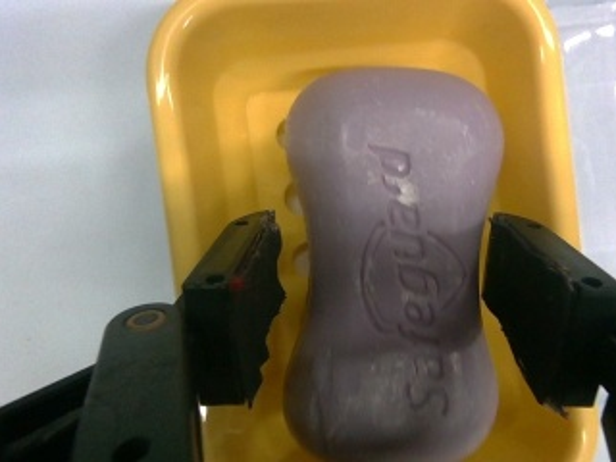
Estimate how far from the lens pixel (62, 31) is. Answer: Roughly 12.5 cm from the viewpoint.
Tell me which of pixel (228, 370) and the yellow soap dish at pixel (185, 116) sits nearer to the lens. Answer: Pixel (228, 370) is closest.
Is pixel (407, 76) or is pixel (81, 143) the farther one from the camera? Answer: It would be pixel (81, 143).
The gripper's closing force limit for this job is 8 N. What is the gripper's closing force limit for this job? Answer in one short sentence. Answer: The closing force limit is 8 N.
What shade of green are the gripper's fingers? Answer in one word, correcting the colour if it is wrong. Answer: Black
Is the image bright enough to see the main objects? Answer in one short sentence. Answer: Yes, the image is bright enough to see the main objects clearly.
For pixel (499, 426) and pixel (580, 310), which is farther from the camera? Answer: It's pixel (499, 426).
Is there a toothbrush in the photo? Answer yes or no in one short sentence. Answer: No, there is no toothbrush in the photo.
